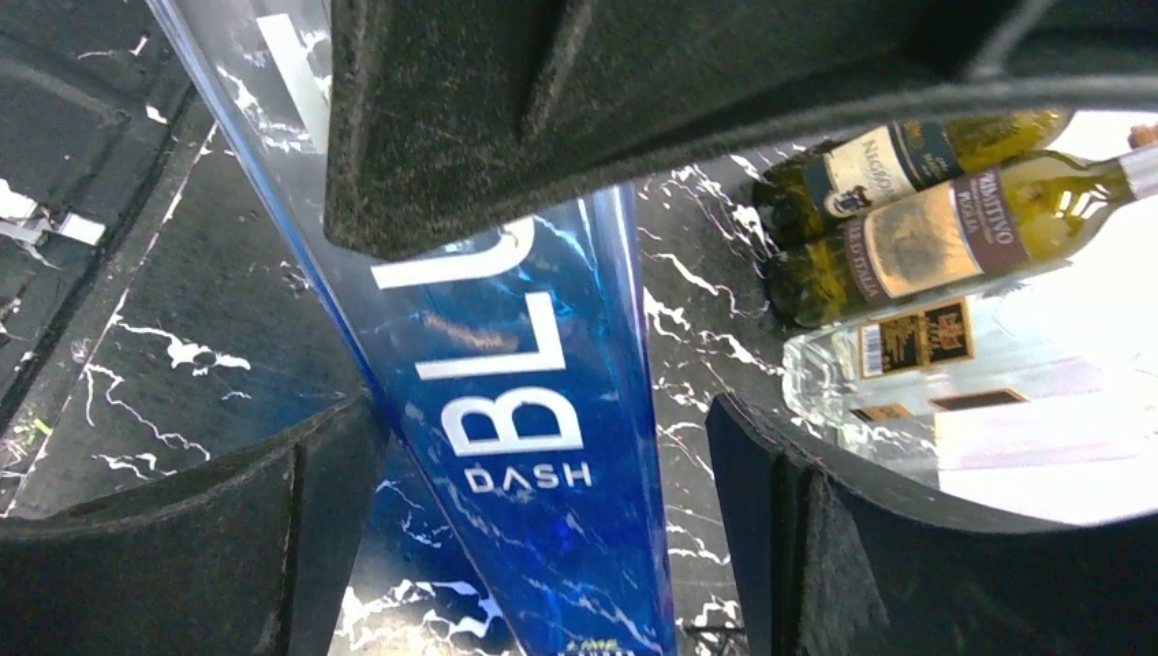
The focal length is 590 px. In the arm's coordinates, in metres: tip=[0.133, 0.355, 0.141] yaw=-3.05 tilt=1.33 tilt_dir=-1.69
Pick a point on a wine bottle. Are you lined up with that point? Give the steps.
Wine bottle: pixel (1011, 217)
Where the gripper would land if it went straight down: (548, 404)
Gap right in the picture ≈ 0.310 m
Gap up in the picture ≈ 0.156 m
Picture right, in the arm's axes = (cos(yaw), sin(yaw)) = (cos(-3.05), sin(-3.05)) = (-0.996, -0.091)
Picture up, in the arm's axes = (-sin(yaw), cos(yaw)) = (0.091, -0.996)
Move = gap right * picture right + gap up * picture up = 0.310 * (-0.996, -0.091) + 0.156 * (0.091, -0.996) = (-0.295, -0.184) m
New position = tip + move = (0.133, 0.355) + (-0.295, -0.184) = (-0.162, 0.171) m
Distance to move = sqrt((-0.295)^2 + (-0.184)^2) = 0.348 m
Lined up (within 0.02 m)? 0.348 >= 0.02, so no
